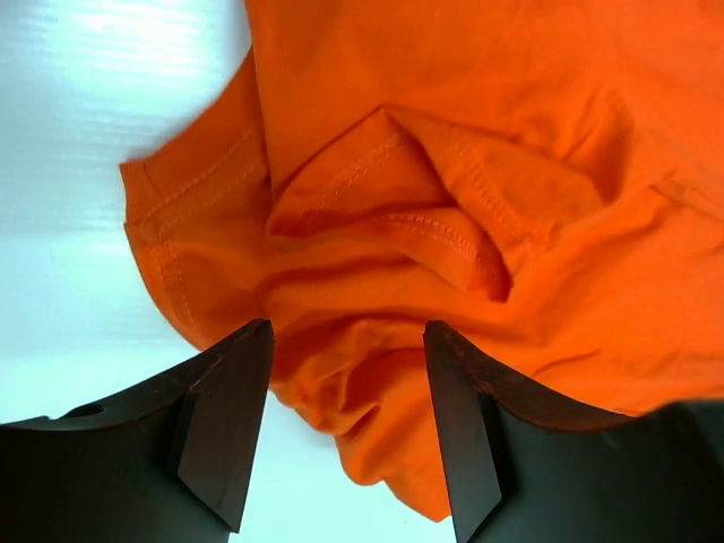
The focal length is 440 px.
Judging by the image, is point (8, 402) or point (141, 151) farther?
point (8, 402)

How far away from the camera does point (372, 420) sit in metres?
0.213

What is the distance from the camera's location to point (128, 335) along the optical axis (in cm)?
19.4

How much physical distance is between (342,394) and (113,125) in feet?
0.469

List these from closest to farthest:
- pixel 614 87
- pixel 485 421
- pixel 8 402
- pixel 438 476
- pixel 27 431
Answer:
1. pixel 27 431
2. pixel 485 421
3. pixel 614 87
4. pixel 8 402
5. pixel 438 476

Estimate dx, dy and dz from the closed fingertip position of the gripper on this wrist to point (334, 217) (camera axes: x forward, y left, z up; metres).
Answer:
(0.026, 0.006, 0.040)

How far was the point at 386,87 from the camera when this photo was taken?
156mm

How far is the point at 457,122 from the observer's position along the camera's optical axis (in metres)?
0.168

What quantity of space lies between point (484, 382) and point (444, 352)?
24mm

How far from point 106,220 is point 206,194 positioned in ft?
0.137

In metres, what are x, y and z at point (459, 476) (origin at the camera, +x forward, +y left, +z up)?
(0.094, -0.020, -0.042)

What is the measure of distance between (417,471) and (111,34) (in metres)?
0.231

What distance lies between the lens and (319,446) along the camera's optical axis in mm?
255

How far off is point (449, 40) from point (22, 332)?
0.666 feet

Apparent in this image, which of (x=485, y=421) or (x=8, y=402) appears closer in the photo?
(x=485, y=421)

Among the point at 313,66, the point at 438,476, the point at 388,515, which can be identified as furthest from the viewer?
the point at 388,515

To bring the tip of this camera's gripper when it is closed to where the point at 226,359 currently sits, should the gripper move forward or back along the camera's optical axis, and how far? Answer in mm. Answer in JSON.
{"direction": "back", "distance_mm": 45}

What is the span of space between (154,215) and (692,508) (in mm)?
171

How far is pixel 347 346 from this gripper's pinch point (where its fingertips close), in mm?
50

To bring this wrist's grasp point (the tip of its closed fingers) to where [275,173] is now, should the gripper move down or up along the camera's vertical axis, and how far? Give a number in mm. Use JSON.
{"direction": "up", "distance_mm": 55}

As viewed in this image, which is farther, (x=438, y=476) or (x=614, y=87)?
(x=438, y=476)

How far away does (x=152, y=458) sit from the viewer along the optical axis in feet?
0.212

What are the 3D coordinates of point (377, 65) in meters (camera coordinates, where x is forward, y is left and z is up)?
(0.150, -0.004, 0.072)

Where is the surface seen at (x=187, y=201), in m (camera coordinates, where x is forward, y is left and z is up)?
(0.164, 0.066, 0.028)

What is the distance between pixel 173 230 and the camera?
0.545 ft

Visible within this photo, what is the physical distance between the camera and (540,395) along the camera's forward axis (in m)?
0.082

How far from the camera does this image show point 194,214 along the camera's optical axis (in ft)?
0.545
